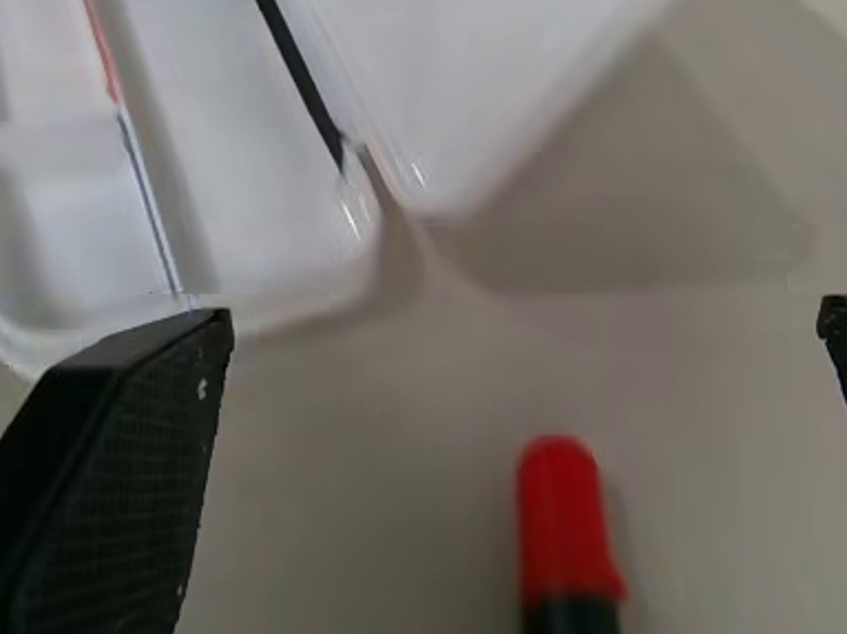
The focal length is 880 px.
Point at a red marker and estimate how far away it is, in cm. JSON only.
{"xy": [571, 588], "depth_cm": 16.7}
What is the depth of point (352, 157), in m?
0.215
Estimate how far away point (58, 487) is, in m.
0.061
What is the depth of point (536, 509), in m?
0.180
